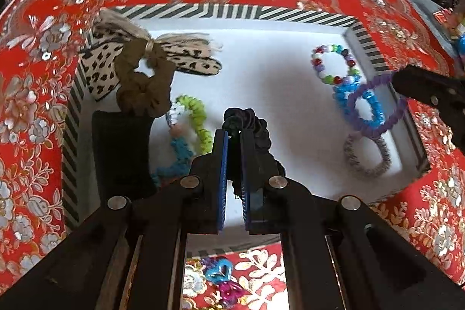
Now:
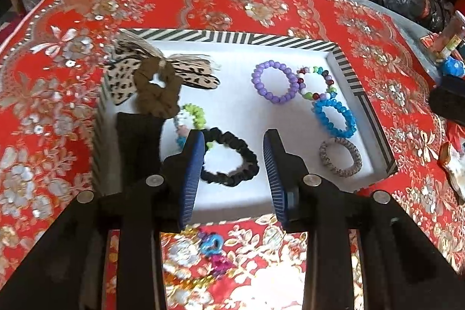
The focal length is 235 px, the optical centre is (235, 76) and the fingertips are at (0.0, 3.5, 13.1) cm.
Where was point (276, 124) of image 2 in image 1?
[289, 116]
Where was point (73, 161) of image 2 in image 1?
[50, 174]
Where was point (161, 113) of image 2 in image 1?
[147, 110]
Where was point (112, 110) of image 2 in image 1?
[89, 109]
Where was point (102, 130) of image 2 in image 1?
[77, 135]
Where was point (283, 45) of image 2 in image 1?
[296, 20]
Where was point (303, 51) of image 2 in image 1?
[318, 26]
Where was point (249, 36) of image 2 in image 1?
[256, 8]
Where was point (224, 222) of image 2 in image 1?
[233, 244]
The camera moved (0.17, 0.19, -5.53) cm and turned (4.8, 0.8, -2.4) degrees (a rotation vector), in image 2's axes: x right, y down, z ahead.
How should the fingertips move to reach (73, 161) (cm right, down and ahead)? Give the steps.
In image 1: (50, 174)
Lens distortion: too large to triangulate
Estimated depth ≈ 18.9 cm
Right of the camera ≈ -16.7 cm
Down from the camera ≈ 8.8 cm
Offset = (right, down, depth) - fingertips = (-16.7, 8.8, 18.9) - (0.0, 3.5, 13.1) = (-16.7, 5.3, 5.8) cm
Would the fingertips close on that exact spot? no
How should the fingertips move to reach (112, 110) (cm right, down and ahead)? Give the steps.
In image 1: (89, 109)
Lens distortion: too large to triangulate
Estimated depth ≈ 23.0 cm
Right of the camera ≈ -13.4 cm
Down from the camera ≈ 3.8 cm
Offset = (right, down, depth) - fingertips = (-13.4, 3.8, 23.0) - (0.0, 3.5, 13.1) = (-13.4, 0.3, 9.9) cm
Would the fingertips close on that exact spot? no
